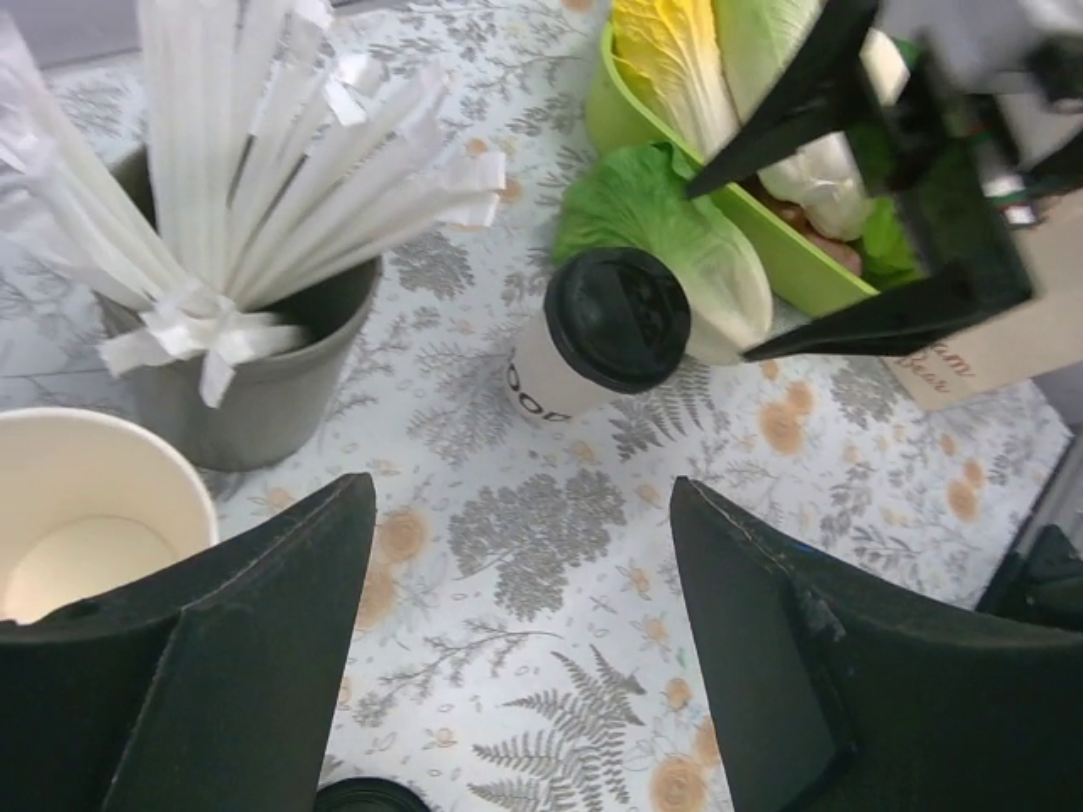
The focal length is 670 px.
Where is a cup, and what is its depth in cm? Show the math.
Position in the image: (606, 337)
Edges: (566, 264), (615, 396)
Apparent span = sqrt((615 - 566)^2 + (396 - 264)^2) = 141 px
Physical span ≈ 7.8 cm
Depth = focal length * physical span / apparent span = 670 * 7.8 / 141 = 37.1 cm
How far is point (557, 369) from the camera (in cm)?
37.7
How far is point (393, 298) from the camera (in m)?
0.45
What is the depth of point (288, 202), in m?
0.27
